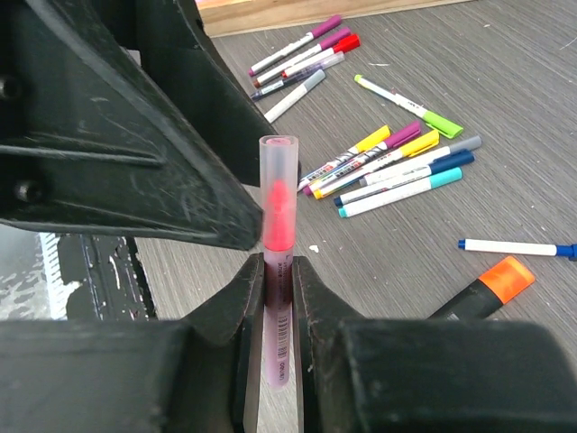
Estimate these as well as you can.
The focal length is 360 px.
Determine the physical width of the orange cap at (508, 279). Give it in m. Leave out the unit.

0.031

